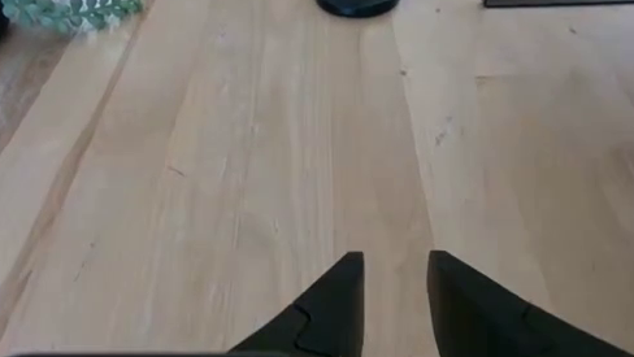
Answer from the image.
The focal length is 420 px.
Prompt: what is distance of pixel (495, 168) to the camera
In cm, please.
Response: Approx. 22.2 centimetres

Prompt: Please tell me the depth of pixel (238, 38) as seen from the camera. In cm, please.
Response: Approx. 31.8 centimetres

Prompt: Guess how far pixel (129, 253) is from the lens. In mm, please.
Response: Approx. 206 millimetres

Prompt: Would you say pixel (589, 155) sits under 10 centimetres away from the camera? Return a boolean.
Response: False

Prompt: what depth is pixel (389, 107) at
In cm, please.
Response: Approx. 26.0 centimetres

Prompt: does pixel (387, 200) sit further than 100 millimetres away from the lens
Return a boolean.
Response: True

